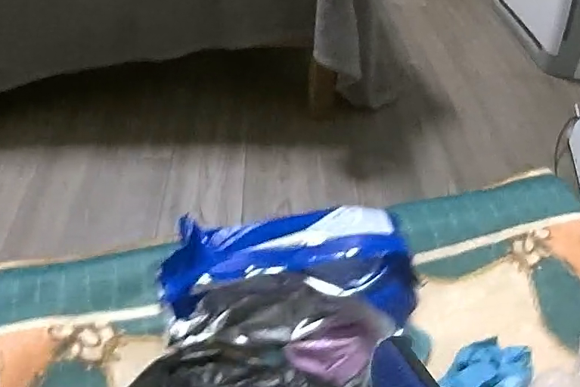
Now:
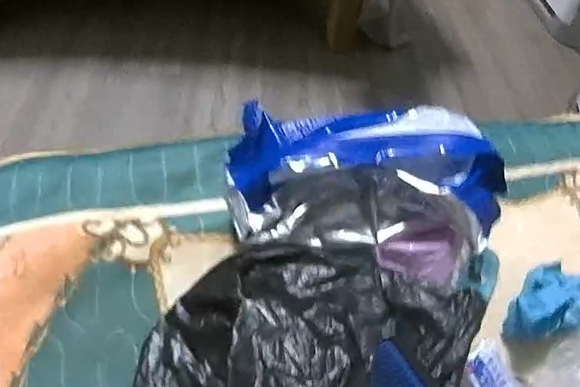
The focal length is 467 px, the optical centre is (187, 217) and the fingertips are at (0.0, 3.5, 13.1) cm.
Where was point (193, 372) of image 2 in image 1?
out of view
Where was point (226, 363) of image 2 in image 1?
out of view
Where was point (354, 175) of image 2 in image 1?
[271, 281]
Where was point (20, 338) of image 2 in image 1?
out of view
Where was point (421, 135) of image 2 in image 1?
[331, 242]
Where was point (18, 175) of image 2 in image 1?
out of view
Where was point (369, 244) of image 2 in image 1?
[283, 343]
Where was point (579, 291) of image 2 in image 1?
[512, 365]
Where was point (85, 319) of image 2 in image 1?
out of view
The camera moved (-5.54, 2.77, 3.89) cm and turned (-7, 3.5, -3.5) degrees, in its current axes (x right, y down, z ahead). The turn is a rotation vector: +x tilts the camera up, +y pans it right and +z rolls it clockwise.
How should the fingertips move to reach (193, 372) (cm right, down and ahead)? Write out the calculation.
In image 1: out of view, so can't triangulate
Depth by eye ≈ 20.2 cm
Right of the camera ≈ 0.3 cm
Down from the camera ≈ 7.0 cm
From the fingertips = (right, down, depth) − fingertips = (0.3, 7.0, 20.2) − (0.0, 3.5, 13.1) = (0.3, 3.5, 7.1) cm
Between the fingers? no
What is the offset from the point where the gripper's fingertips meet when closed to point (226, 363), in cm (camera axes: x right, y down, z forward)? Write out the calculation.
In image 1: out of view, so can't triangulate
Depth by eye ≈ 19.5 cm
Right of the camera ≈ 1.7 cm
Down from the camera ≈ 6.3 cm
From the fingertips = (right, down, depth) − fingertips = (1.7, 6.3, 19.5) − (0.0, 3.5, 13.1) = (1.7, 2.8, 6.4) cm
Between the fingers? no
